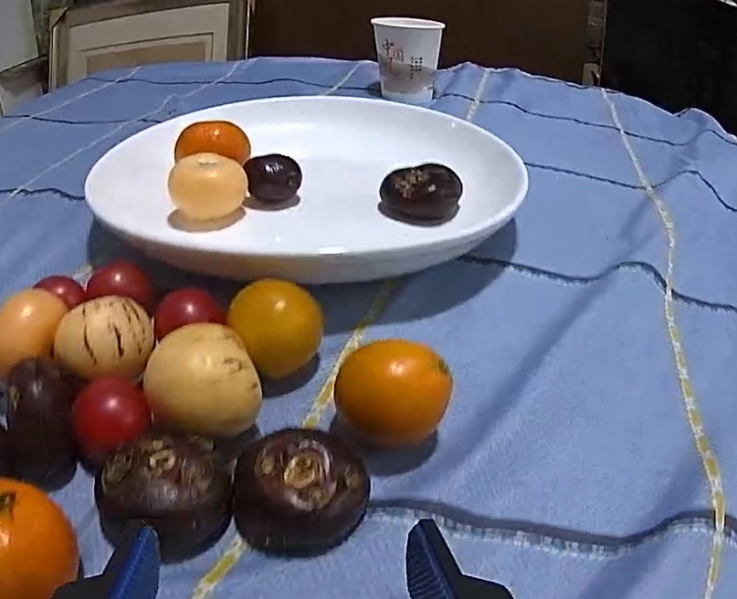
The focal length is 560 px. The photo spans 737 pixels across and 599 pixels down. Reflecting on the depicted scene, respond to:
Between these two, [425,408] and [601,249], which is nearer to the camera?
[425,408]

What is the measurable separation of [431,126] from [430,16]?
3.412 feet

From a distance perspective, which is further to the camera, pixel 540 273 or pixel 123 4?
pixel 123 4

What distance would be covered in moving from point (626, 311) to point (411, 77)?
1.216 feet

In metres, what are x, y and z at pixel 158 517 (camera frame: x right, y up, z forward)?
(-0.059, -0.061, 0.143)

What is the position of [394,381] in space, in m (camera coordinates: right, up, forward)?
(0.008, -0.025, 0.175)

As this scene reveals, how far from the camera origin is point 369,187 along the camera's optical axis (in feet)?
1.152

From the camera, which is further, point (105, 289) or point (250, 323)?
point (105, 289)

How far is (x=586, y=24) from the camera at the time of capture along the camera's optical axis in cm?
117.2

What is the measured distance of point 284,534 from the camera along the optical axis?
14.9 centimetres

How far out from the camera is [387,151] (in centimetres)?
39.8

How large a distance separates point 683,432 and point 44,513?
230mm

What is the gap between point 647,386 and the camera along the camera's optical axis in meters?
0.223

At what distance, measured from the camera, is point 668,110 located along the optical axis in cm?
113.9

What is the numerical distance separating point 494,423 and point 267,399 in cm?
8.6

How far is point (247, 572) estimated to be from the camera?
14.8cm

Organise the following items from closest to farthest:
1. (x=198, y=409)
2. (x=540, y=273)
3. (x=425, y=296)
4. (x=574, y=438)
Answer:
(x=198, y=409), (x=574, y=438), (x=425, y=296), (x=540, y=273)

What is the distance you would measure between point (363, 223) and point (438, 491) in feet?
0.563

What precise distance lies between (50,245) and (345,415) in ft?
0.777

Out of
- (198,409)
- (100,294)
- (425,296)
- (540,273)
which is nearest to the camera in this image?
(198,409)

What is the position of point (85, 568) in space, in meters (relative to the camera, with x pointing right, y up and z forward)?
(-0.086, -0.081, 0.142)

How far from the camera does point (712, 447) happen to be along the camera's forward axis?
7.41 inches

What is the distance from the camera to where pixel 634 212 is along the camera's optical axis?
1.184 ft
